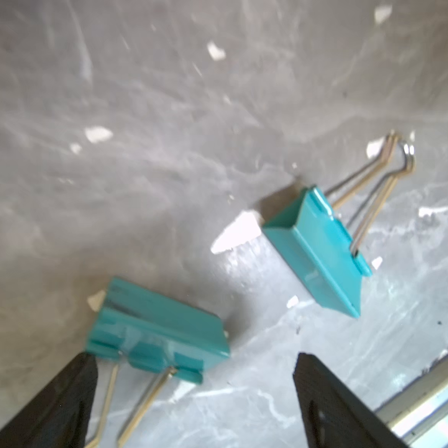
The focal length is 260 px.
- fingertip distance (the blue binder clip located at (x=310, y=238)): 65 mm
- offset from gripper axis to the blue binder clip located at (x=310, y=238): 47 mm to the right, then 37 mm up
